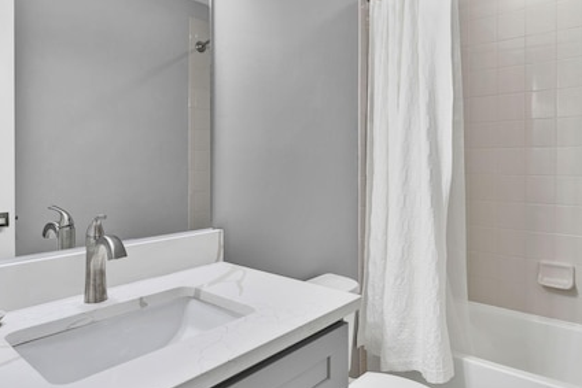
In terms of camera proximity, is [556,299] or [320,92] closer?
[320,92]

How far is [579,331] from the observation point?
76.3 inches

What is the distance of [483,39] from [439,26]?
850mm

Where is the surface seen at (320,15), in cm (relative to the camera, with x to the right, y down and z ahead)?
(13, -78, 171)

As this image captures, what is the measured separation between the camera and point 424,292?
162 cm

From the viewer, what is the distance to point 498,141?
2.19 metres

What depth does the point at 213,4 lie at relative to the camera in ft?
4.37

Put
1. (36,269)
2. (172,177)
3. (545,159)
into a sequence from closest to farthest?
(36,269) → (172,177) → (545,159)

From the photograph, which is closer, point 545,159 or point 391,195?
point 391,195

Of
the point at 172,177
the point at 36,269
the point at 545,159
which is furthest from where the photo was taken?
the point at 545,159

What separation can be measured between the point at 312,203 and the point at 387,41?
79 centimetres

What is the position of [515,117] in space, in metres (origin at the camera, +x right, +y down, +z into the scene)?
(1.25, -0.43, 2.12)

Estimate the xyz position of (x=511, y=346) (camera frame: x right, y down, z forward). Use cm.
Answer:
(120, 82, 215)

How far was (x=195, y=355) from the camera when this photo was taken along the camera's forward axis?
2.31ft

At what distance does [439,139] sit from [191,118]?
969 mm

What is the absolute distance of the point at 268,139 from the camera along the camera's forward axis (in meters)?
1.52

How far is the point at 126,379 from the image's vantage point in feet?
2.10

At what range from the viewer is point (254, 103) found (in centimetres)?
146

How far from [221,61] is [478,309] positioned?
6.35 feet

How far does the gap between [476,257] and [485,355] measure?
0.54 m

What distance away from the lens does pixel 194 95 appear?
1310 millimetres

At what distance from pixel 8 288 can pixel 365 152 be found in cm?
146
